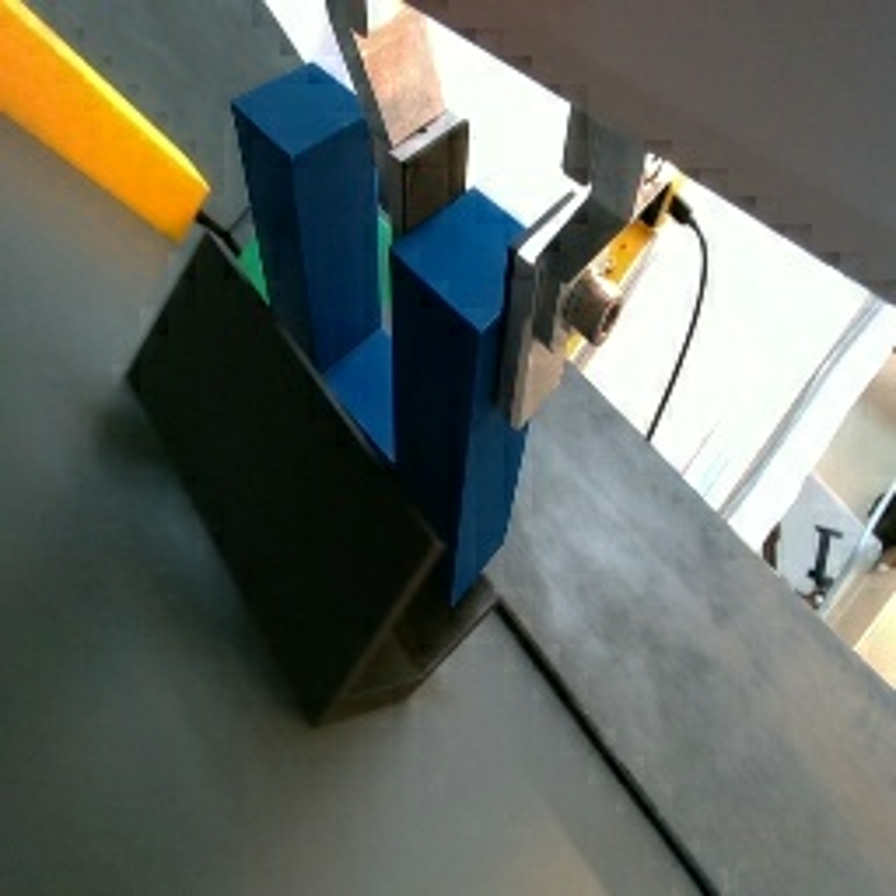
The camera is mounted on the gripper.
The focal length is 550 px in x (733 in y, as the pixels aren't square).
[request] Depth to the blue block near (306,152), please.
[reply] 14.9 cm
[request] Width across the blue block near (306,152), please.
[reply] 3.8 cm
